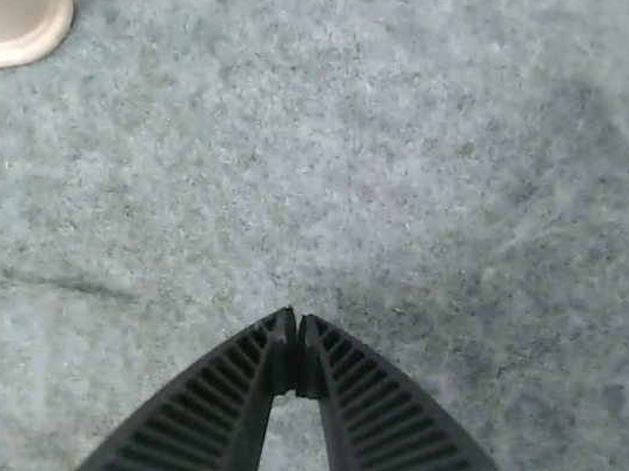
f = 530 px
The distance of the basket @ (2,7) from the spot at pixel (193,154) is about 0.072m.
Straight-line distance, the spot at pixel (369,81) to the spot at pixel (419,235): 0.053m.
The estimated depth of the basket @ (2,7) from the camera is 0.166m.
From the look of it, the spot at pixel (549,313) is 0.151m from the camera.
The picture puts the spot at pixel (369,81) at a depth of 0.170m.
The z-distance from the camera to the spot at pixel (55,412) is 0.152m.
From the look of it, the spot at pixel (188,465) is 0.084m from the camera.
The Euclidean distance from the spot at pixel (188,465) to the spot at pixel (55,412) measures 0.088m.
